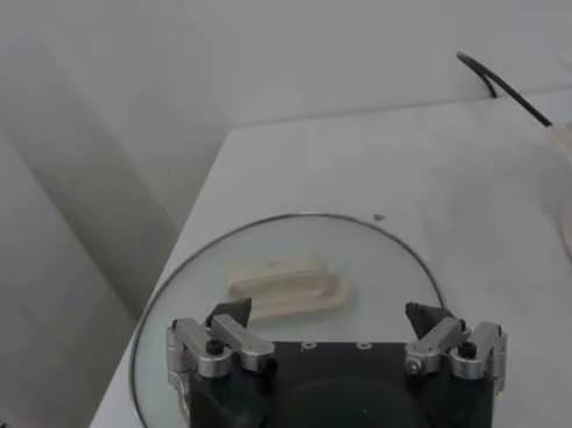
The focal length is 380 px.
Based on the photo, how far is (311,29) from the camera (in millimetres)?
582

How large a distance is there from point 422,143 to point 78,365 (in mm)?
669

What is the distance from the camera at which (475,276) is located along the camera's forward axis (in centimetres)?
35.1

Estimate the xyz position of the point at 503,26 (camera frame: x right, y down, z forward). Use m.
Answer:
(0.326, -0.281, 0.550)

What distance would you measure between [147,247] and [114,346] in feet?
0.75

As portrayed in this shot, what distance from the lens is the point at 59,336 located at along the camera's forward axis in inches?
25.05

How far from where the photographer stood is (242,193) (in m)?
0.53

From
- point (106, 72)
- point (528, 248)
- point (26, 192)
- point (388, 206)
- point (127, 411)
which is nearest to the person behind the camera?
point (127, 411)

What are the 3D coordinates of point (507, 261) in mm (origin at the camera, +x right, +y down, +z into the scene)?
(215, 46, 358)

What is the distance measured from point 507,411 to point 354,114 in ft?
1.66

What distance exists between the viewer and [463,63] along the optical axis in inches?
23.23

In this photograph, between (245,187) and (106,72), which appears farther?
(106,72)

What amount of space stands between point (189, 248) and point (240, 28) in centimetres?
35.4

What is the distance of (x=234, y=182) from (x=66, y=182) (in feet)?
1.46

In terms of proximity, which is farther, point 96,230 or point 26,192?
point 96,230

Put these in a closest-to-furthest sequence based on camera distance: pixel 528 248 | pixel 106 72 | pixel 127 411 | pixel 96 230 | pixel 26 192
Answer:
pixel 127 411, pixel 528 248, pixel 26 192, pixel 106 72, pixel 96 230

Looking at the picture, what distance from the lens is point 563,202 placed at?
0.40 m

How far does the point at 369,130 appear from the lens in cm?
60.2

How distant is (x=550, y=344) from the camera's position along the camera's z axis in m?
0.29

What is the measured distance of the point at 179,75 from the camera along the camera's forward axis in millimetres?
645

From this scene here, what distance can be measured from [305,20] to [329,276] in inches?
16.76

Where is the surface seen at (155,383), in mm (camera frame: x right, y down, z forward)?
(-109, 142, 325)

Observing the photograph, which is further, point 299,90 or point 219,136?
point 219,136
